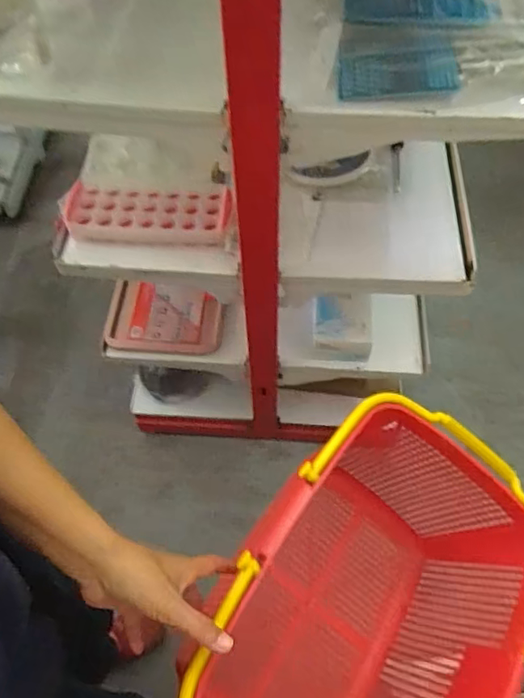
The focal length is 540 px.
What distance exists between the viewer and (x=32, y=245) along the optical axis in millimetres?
1947

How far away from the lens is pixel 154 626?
46.33 inches

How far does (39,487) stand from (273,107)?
54.1 centimetres

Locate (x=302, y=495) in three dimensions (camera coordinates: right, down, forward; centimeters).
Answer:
(4.0, 14.6, 53.8)

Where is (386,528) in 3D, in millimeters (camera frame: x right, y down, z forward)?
(179, 260, 783)

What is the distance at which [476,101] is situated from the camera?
61.7 cm

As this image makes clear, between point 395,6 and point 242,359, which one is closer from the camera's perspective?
point 395,6

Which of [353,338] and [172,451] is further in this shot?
[172,451]

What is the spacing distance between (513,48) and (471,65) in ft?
0.194

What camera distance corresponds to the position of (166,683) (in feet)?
3.672

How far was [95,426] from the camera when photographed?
61.81 inches

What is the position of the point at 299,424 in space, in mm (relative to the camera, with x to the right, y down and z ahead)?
(101, 204, 1463)

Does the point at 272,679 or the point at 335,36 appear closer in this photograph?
the point at 272,679

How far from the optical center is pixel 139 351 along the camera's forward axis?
1.191m

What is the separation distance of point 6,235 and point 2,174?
285 millimetres

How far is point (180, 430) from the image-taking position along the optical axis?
1510mm

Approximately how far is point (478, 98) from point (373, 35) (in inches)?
7.30

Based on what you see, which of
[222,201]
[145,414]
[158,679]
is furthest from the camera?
[145,414]

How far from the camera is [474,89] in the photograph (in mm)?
629

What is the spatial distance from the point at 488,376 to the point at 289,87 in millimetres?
1249

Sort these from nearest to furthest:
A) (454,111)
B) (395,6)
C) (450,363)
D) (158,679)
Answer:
(454,111) → (395,6) → (158,679) → (450,363)

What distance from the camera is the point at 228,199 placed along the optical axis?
933mm

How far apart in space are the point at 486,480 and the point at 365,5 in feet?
2.040
